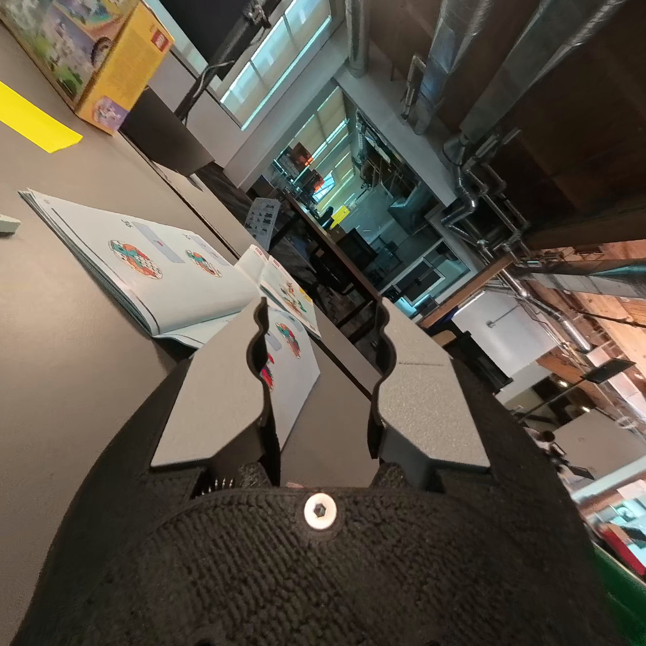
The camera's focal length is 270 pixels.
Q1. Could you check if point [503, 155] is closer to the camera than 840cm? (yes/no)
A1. yes

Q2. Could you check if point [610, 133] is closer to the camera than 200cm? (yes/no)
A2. no

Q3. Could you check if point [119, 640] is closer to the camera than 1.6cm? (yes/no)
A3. no

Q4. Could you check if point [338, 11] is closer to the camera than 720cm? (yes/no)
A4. yes

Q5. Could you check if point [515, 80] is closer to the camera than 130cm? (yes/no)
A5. no

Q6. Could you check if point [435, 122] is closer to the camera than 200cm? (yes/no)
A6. no

